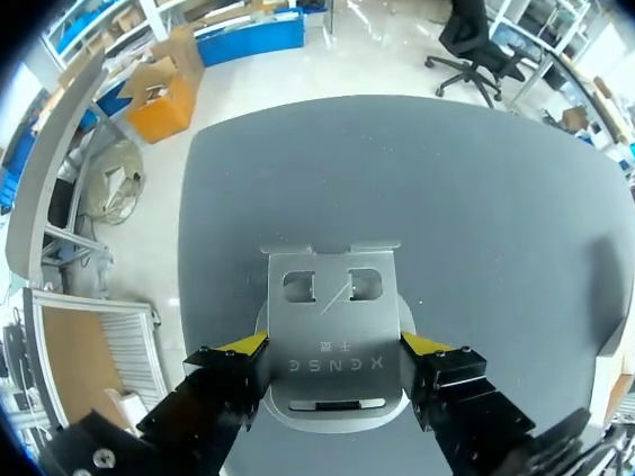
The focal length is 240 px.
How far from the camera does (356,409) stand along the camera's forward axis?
8.5 centimetres

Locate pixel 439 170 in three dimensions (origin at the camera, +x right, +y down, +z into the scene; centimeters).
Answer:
(11.7, -6.8, 20.2)

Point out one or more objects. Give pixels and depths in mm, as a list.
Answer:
- metal phone stand [330, 311]: 102 mm

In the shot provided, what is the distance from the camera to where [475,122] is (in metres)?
0.223

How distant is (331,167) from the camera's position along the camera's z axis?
8.07 inches

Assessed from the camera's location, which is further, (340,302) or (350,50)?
(350,50)

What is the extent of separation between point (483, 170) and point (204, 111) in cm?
156.5

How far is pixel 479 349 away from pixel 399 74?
172.1cm

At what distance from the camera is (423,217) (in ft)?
0.621

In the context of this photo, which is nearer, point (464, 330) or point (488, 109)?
point (464, 330)

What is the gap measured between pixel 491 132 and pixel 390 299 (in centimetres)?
27.6

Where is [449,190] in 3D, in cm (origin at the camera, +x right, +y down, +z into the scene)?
(12.4, -4.7, 19.6)

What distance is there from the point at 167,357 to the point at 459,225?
4.005 ft

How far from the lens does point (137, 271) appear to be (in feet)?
3.196

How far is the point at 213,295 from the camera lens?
0.177 metres

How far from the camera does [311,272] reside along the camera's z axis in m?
0.114

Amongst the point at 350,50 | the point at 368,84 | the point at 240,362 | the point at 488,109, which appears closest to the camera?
the point at 240,362

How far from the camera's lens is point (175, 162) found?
1.141 meters
